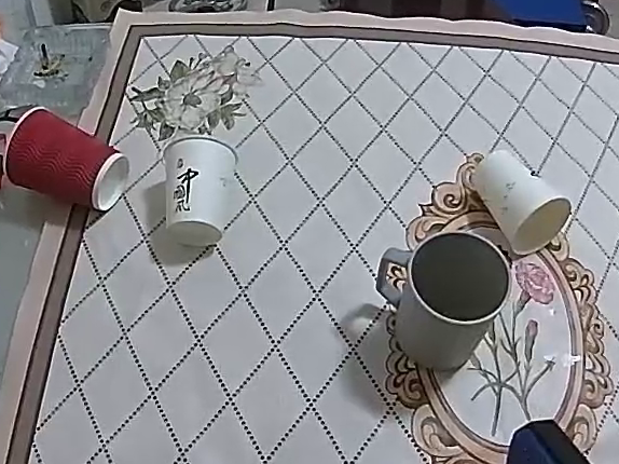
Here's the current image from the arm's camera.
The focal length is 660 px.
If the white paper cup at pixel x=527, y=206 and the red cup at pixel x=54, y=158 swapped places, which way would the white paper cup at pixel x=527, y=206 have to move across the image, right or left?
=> Left.
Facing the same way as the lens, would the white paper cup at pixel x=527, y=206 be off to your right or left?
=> Right.
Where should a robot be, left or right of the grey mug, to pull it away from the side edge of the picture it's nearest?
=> Left.
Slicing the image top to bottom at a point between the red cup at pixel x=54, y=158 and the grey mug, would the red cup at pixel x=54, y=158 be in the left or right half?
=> Left.
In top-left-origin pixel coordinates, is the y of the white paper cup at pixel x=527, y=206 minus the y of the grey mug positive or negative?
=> Negative.
